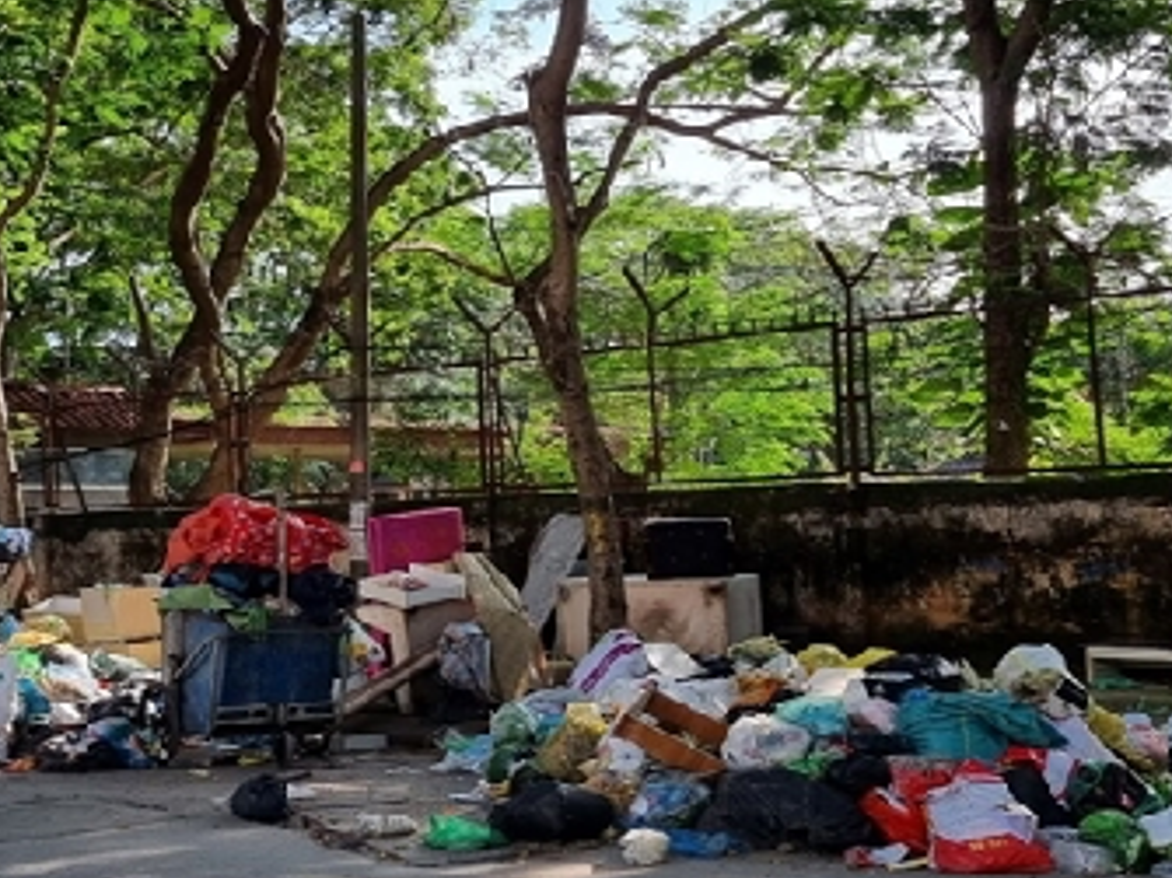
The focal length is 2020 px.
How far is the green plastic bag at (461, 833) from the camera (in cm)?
896.1
